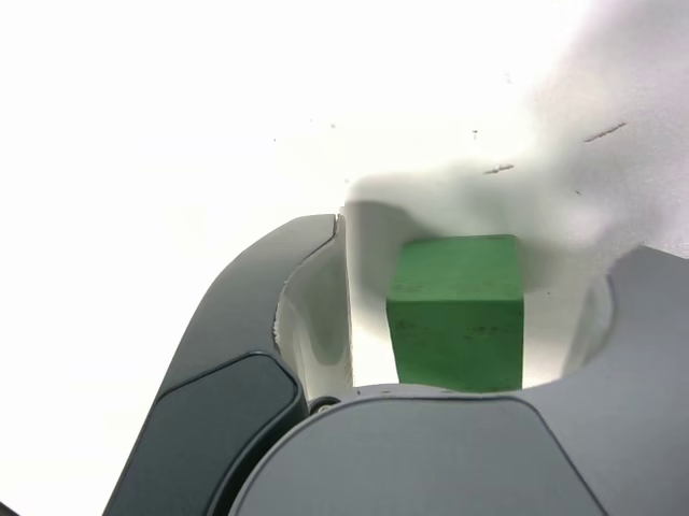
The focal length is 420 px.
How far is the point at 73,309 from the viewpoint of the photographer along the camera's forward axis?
0.236 meters

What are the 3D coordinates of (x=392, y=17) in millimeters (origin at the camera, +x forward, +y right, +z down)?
(119, 14, -69)

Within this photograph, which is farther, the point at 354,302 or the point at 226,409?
the point at 354,302

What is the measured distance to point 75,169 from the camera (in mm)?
181

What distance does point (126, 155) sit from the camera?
17.0cm

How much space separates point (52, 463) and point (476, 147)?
0.445 meters

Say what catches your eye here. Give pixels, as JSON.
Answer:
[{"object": "green cube", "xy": [457, 311]}]

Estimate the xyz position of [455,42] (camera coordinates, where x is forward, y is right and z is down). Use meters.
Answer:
(0.118, 0.032, -0.061)

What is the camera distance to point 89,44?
149 mm

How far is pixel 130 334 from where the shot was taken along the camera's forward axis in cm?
23.5

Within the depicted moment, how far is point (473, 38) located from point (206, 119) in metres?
0.093

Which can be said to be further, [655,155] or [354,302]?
[354,302]

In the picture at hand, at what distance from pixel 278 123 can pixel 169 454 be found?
0.113 metres

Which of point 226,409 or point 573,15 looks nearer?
point 226,409

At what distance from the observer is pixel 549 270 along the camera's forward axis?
0.474 ft

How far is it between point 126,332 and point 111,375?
51mm

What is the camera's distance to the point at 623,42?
0.108 metres

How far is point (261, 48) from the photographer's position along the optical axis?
0.134 m
